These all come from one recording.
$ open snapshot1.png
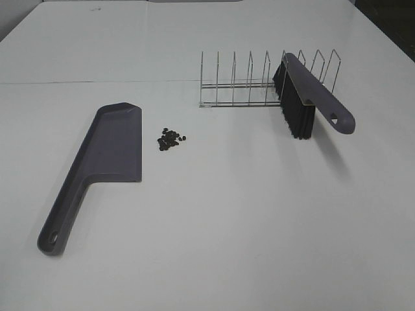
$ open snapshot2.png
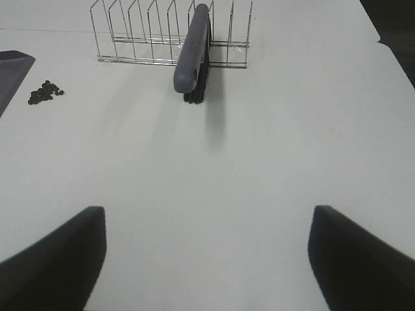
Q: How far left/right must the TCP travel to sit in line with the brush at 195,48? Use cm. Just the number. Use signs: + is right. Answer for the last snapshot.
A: -1.0
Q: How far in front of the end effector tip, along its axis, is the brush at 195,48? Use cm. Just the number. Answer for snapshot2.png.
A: 36.5
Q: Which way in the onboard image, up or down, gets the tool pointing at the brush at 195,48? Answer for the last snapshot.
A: up
